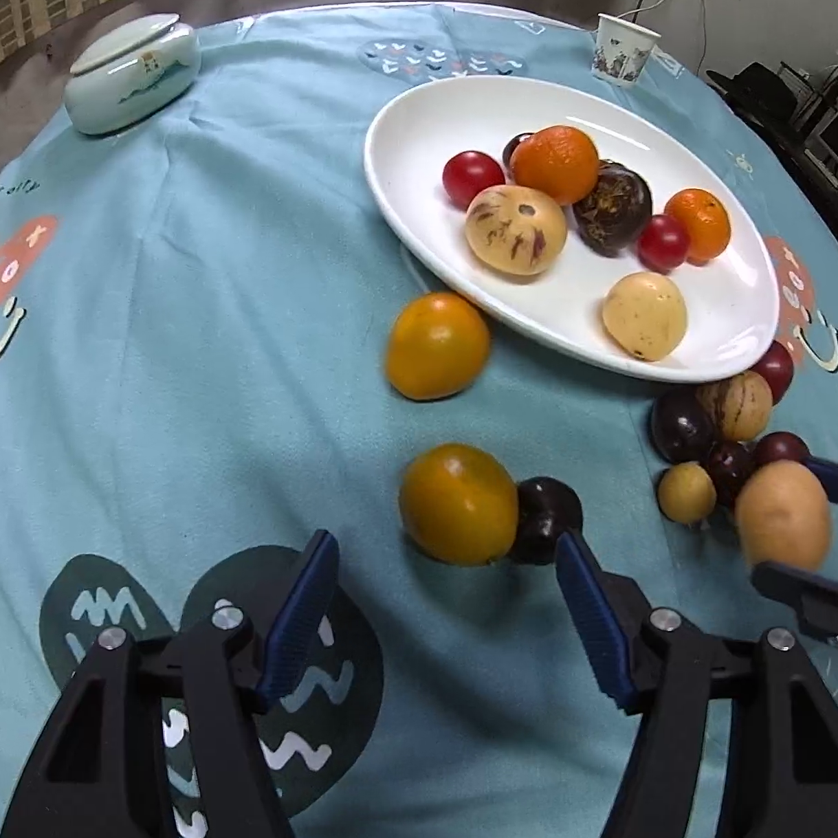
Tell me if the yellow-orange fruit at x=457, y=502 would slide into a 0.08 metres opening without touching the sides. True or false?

True

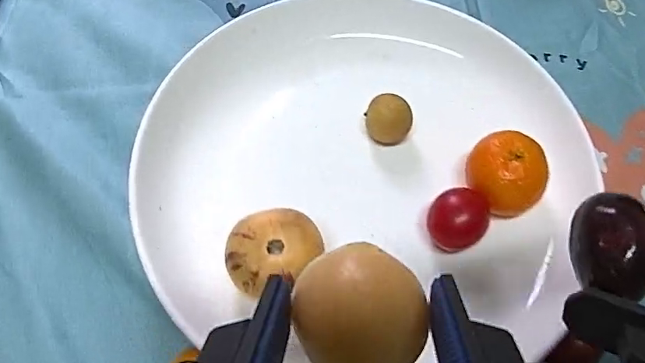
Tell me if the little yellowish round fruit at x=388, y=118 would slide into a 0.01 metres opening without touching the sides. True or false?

False

